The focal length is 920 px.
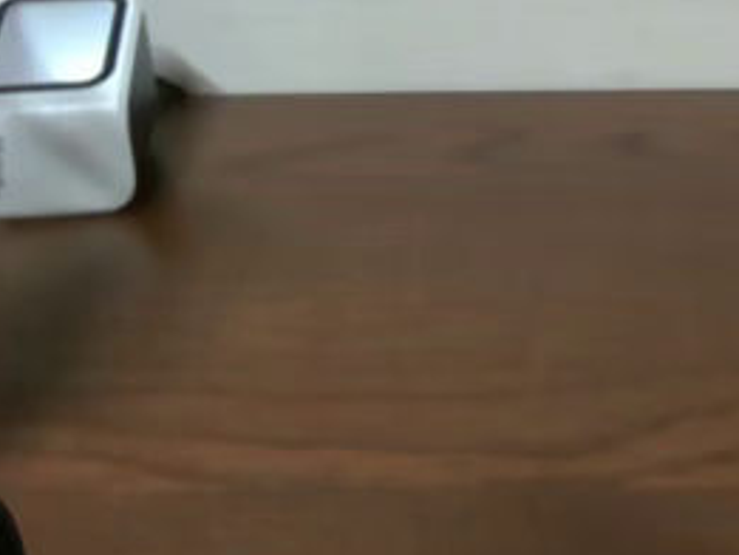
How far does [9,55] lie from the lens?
50.7cm

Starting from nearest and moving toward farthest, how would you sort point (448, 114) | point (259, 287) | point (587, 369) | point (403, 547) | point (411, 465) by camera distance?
point (403, 547) < point (411, 465) < point (587, 369) < point (259, 287) < point (448, 114)

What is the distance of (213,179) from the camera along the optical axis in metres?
0.53

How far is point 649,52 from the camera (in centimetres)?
58.6

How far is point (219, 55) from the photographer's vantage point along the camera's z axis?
0.62m

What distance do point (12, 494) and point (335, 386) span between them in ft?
0.40

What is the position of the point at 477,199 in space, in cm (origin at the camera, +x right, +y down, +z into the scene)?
(5.9, -4.2, 49.0)

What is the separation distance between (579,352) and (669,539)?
99mm

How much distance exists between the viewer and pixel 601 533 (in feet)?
0.98

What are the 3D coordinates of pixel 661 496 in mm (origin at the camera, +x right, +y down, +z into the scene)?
(101, 75, 311)

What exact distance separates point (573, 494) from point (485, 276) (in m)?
0.14

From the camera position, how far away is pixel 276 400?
37.0 centimetres

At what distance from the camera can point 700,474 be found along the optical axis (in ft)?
1.04

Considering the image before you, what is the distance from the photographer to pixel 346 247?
458 millimetres

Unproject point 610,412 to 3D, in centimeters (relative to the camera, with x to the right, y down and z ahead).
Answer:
(9.3, 5.1, 34.8)

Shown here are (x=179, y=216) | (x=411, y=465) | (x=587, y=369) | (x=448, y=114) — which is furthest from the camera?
(x=448, y=114)

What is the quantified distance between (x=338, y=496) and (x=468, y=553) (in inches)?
2.04

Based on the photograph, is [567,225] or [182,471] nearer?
[182,471]

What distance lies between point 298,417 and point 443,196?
0.587 feet

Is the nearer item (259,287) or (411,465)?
(411,465)

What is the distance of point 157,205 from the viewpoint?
50.8 cm

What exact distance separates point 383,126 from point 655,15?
0.626ft

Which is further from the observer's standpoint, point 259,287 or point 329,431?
point 259,287
